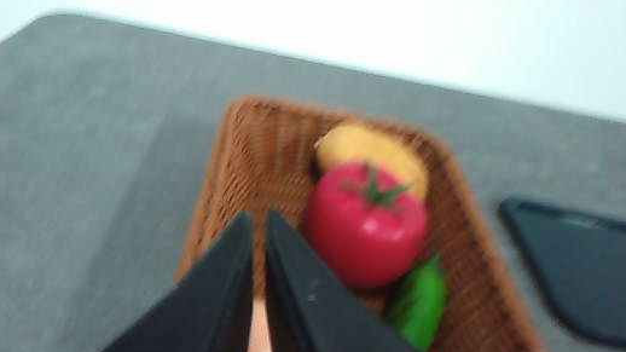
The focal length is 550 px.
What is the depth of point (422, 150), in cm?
48.6
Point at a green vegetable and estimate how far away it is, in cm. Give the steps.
Position in the image: (418, 303)
Edge pixels: (398, 286), (444, 310)
Span in pixels = sqrt((444 - 398)^2 + (310 - 286)^2) = 52 px
Actual span: about 3.2 cm
Distance = focal length * actual span / span in pixels = 550 * 3.2 / 52 = 33.8 cm
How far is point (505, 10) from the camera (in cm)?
74.5
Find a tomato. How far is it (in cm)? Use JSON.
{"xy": [365, 223], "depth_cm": 35.2}
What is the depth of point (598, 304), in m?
0.427
